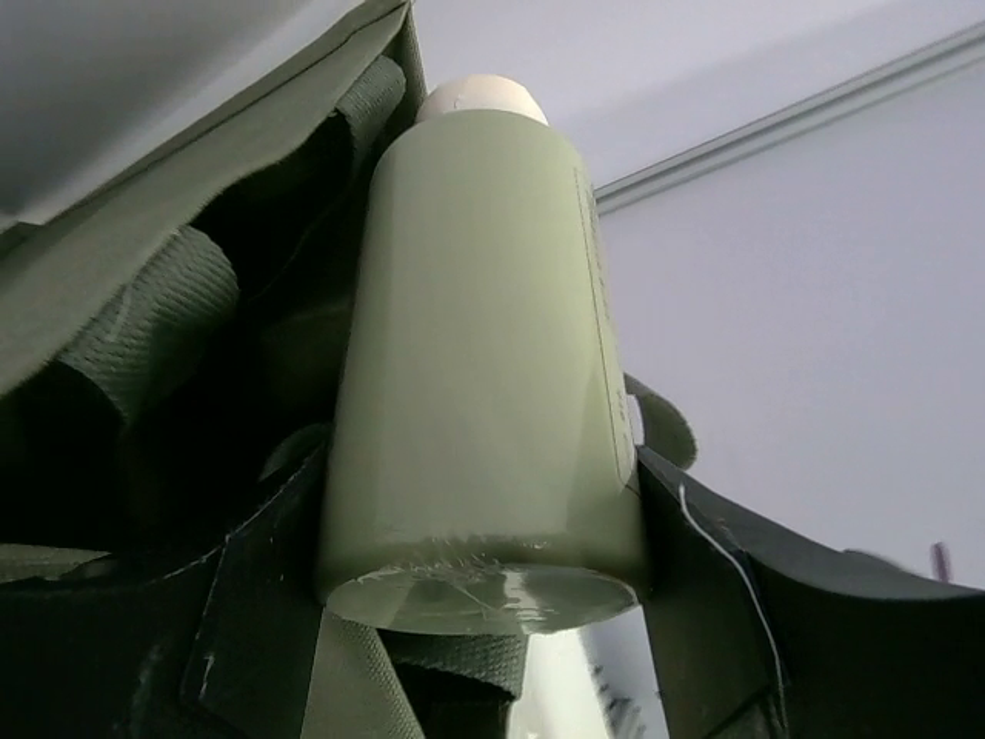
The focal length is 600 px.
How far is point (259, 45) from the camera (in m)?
0.282
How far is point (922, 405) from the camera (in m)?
0.687
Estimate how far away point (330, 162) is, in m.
0.182
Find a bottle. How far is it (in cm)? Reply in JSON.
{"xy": [480, 514], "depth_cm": 10.2}
